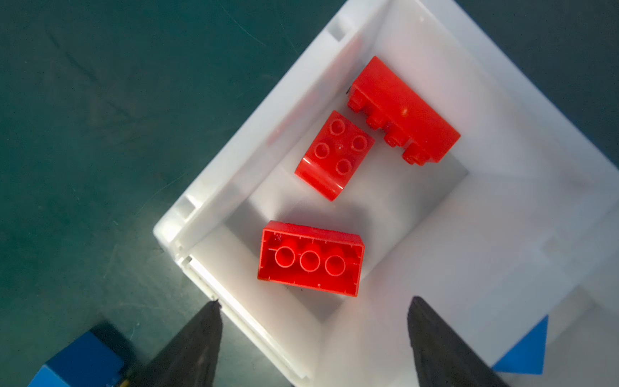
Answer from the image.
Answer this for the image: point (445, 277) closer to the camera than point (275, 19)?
yep
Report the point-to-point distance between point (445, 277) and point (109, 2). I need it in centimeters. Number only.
27.7
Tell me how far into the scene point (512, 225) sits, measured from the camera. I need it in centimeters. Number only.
11.8
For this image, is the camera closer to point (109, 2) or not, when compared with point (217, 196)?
nope
